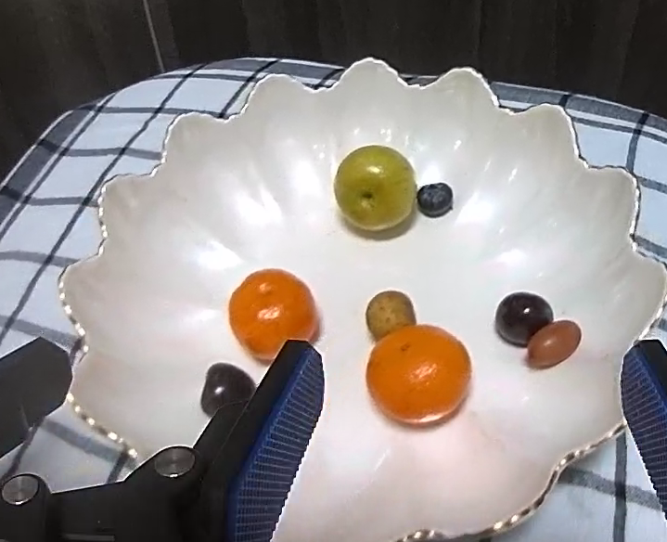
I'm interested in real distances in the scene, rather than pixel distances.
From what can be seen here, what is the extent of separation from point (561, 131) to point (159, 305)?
0.241 metres

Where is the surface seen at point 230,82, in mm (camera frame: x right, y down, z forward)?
(-94, -157, 470)

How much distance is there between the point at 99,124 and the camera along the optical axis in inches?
17.76

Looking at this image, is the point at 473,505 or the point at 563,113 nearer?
the point at 473,505

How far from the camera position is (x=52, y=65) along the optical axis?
54.3cm

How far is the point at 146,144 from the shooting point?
0.426 metres

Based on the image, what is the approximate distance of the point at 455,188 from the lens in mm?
338

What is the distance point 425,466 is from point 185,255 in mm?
177

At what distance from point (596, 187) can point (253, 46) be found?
1.611 ft

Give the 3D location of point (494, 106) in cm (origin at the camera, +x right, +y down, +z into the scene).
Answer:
(9.4, -9.7, 31.7)

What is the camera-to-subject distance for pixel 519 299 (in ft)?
0.874

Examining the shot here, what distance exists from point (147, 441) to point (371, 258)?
0.536ft

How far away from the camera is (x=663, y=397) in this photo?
0.088 m

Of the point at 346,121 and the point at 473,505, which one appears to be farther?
the point at 346,121

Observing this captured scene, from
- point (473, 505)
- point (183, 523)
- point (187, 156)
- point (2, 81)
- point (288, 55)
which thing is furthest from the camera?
point (288, 55)

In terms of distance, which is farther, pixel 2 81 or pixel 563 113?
pixel 2 81

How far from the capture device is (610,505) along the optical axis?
0.730ft

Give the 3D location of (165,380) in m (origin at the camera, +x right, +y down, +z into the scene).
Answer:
(-0.086, 0.056, 0.278)

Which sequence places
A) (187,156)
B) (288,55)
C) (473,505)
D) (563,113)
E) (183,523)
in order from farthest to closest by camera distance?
(288,55) → (187,156) → (563,113) → (473,505) → (183,523)

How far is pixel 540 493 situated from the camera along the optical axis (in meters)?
0.176

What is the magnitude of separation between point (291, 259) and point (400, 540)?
19.0 centimetres

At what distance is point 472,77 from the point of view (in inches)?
12.64

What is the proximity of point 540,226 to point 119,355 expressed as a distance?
233 mm
